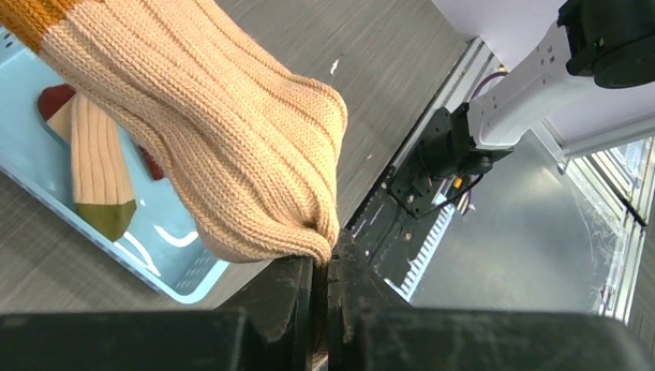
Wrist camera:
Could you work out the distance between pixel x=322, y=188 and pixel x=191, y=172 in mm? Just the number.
34
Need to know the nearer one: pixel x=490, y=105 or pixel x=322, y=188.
pixel x=322, y=188
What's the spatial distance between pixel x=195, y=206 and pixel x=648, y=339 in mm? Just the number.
3016
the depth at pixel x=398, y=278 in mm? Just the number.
634
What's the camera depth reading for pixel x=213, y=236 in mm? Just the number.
117
